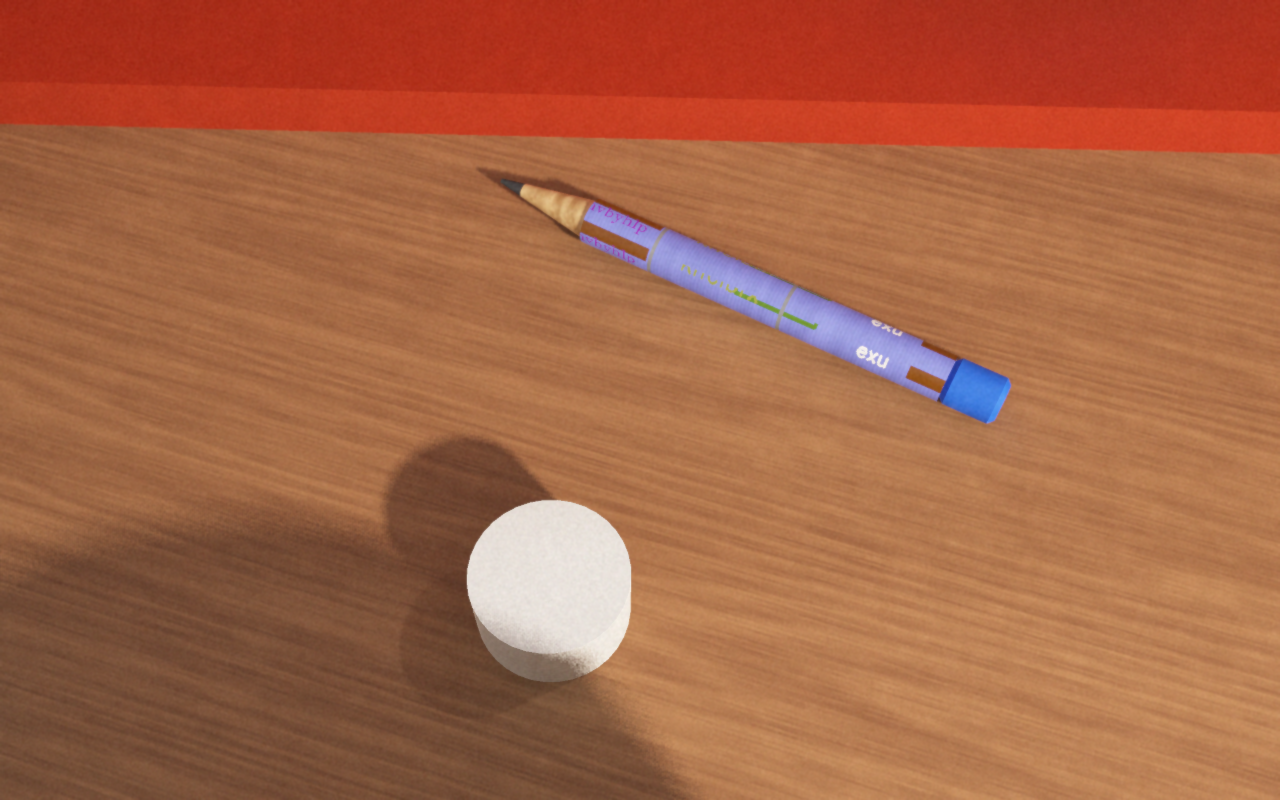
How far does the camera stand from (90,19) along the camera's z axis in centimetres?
24.5

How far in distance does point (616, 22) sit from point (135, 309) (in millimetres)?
109

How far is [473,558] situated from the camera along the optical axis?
0.185 m

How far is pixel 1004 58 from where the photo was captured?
24.3 centimetres

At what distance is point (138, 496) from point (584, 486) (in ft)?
0.246

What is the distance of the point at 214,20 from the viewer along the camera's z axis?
245 millimetres

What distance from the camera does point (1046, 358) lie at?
0.221m

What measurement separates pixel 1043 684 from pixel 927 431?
0.154 feet

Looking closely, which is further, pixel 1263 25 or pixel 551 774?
pixel 1263 25

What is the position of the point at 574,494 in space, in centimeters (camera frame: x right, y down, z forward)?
(-1.1, 1.6, 20.6)

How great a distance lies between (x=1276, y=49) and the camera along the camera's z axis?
245 millimetres

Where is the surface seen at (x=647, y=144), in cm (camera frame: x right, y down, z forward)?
(0.2, -5.2, 24.6)

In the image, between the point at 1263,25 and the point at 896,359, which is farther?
the point at 1263,25

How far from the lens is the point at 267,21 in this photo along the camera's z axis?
9.66 inches

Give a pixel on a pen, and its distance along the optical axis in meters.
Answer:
(777, 303), 0.217 meters

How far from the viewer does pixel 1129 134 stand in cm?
24.3

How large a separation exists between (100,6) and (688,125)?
0.122 m

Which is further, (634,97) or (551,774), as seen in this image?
(634,97)
